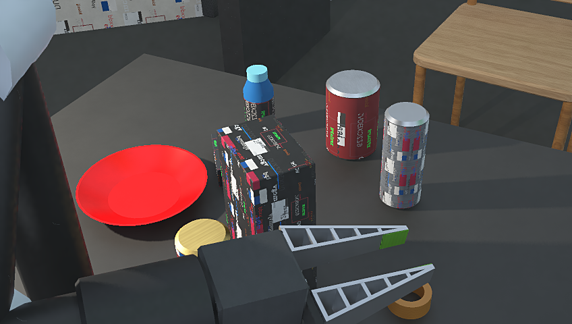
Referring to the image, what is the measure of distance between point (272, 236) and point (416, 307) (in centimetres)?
29.4

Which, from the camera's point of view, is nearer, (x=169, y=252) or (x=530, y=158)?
(x=169, y=252)

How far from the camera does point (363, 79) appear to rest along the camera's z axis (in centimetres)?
88.6

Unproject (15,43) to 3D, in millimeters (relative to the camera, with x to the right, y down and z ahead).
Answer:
(-156, -68, 372)

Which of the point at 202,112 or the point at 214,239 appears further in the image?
the point at 202,112

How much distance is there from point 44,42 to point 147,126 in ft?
1.976

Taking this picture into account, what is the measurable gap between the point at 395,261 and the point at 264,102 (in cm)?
31.7

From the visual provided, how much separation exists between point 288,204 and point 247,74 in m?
0.346

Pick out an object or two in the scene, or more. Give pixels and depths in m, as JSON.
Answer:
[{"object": "can", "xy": [352, 114], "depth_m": 0.871}, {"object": "plate", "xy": [141, 185], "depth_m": 0.887}, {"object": "bottle", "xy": [258, 94], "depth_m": 0.932}]

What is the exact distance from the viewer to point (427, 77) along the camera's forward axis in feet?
8.296

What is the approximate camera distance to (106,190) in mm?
877

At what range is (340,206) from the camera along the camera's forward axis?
0.842 metres

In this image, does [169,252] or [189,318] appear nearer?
[189,318]

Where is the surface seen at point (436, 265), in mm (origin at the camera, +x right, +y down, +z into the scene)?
(175, 121, 751)

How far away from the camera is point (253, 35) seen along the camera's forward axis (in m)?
2.278

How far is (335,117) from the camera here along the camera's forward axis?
886 mm

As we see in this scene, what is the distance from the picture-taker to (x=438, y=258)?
29.92 inches

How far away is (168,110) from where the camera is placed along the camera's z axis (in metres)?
1.051
